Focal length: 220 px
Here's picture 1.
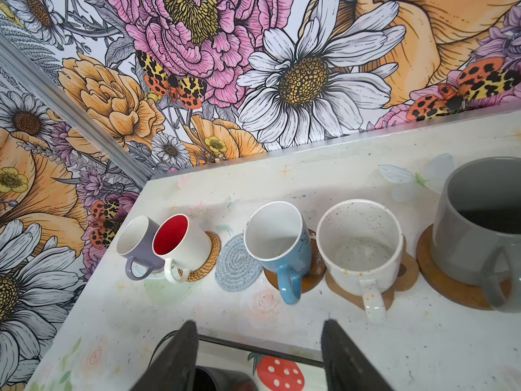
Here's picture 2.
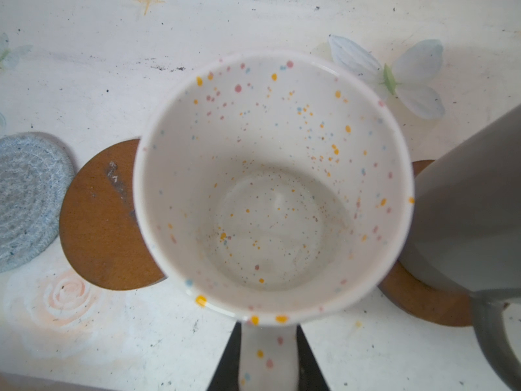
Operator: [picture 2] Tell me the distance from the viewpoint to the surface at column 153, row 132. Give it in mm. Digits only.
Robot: 76
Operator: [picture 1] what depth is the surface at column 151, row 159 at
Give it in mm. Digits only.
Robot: 761
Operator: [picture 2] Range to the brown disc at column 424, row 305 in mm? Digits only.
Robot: 142
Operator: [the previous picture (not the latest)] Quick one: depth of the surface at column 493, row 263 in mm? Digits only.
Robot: 204
